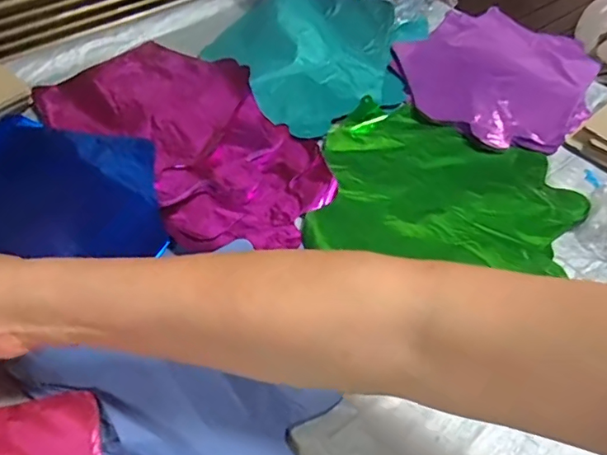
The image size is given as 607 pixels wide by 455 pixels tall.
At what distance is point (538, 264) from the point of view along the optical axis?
45.5cm

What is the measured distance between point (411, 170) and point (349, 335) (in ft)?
1.015

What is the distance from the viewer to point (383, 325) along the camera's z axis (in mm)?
263

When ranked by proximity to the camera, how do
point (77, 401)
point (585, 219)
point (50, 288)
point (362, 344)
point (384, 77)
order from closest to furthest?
point (362, 344)
point (50, 288)
point (77, 401)
point (585, 219)
point (384, 77)

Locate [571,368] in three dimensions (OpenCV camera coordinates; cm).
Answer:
(11.0, 5.8, 21.7)

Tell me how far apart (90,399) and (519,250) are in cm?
36.6

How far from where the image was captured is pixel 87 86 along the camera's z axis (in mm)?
624

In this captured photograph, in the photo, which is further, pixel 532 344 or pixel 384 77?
pixel 384 77

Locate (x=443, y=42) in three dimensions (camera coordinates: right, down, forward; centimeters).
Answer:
(18.4, -24.4, 69.8)

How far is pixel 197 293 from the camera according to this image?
282 millimetres

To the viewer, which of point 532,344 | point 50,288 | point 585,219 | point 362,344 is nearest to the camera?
point 532,344

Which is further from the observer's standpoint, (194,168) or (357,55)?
(357,55)

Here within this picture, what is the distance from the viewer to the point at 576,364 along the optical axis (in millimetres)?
216

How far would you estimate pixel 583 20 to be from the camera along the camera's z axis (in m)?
1.848

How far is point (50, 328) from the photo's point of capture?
0.308 meters

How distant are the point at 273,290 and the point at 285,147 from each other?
0.987 ft

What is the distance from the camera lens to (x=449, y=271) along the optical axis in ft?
0.883

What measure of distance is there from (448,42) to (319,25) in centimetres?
17.8

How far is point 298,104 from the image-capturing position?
60.1cm

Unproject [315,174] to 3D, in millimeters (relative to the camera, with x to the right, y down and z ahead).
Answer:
(12, -52, 519)

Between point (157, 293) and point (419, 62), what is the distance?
493mm

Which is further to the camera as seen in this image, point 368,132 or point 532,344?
point 368,132

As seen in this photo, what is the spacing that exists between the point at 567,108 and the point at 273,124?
1.117ft
